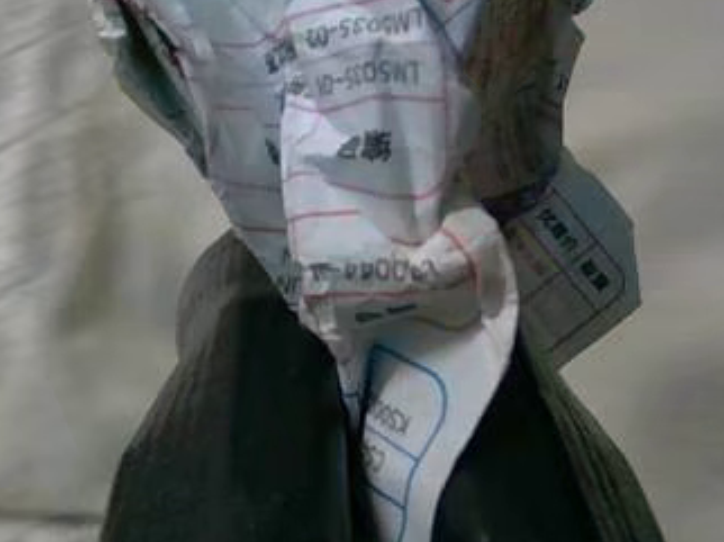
### I'd like the distance from the camera to the spot at pixel (491, 349).
A. 27.3 centimetres B. 6.3 centimetres C. 3.0 centimetres D. 13.1 centimetres
B.

### What's the straight distance from the spot at pixel (412, 495) over to the spot at pixel (336, 14)?
A. 1.8 centimetres B. 3.4 centimetres
B.

### At what distance from the camera does the spot at pixel (297, 246) appear?
A. 3.3 centimetres B. 1.7 centimetres C. 6.4 centimetres
C.

### How far from the camera would you say the spot at pixel (336, 14) is?
A. 3.2 centimetres B. 6.6 centimetres C. 13.8 centimetres D. 1.5 centimetres
B.

### Tell me the distance between the camera and the spot at pixel (82, 262).
A. 13.1 centimetres B. 28.3 centimetres C. 6.0 centimetres
B.

### What's the camera's distance to the spot at pixel (376, 356)?
A. 10.6 centimetres B. 17.0 centimetres C. 6.7 centimetres
C.

### Depth to the spot at pixel (412, 495), please.
A. 6.3 centimetres B. 3.4 centimetres C. 11.9 centimetres
A.

### Could you work out the distance between the spot at pixel (297, 246) and the spot at pixel (376, 356)?
1.0 centimetres

